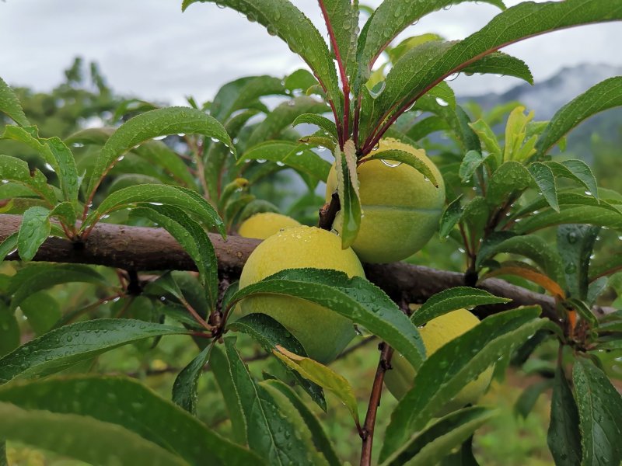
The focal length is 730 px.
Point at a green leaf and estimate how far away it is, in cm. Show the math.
Pixel: (347, 304)
Edge pixels: (271, 275), (421, 339)
Size in the image = √((421 − 271)² + (339 − 275)²) = 163 px
Physical size ≈ 5.0 cm
Depth = focal length × physical size ÷ size in the image = 730 × 5.0 ÷ 163 = 22.4 cm
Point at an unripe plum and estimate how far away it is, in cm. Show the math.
Pixel: (394, 206)
Edge pixels: (383, 261), (407, 144)
Size in the image = √((407 − 383)² + (261 − 144)²) = 119 px
Physical size ≈ 4.6 cm
Depth = focal length × physical size ÷ size in the image = 730 × 4.6 ÷ 119 = 28.2 cm
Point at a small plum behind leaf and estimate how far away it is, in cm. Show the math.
Pixel: (297, 310)
Edge pixels: (283, 231), (328, 361)
Size in the image = √((328 − 283)² + (361 − 231)²) = 138 px
Physical size ≈ 4.9 cm
Depth = focal length × physical size ÷ size in the image = 730 × 4.9 ÷ 138 = 25.9 cm
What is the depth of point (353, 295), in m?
0.23
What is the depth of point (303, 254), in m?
0.26
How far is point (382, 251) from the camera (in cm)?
28.8
